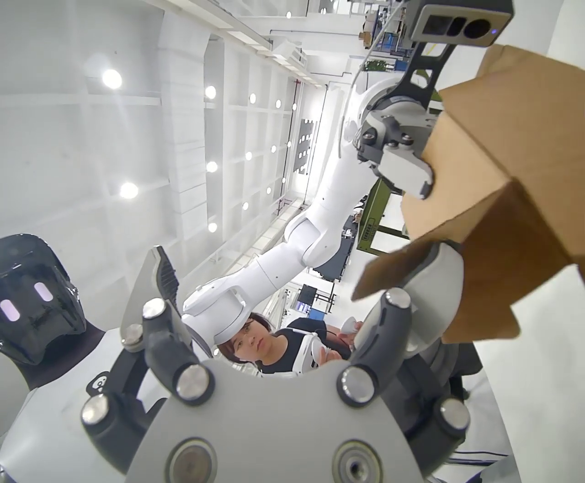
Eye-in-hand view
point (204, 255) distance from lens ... 4.84 m.
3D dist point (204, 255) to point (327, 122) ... 4.56 m.
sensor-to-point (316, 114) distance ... 5.77 m.
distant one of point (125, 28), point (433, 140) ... Point (125, 28).
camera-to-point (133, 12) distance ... 2.73 m.
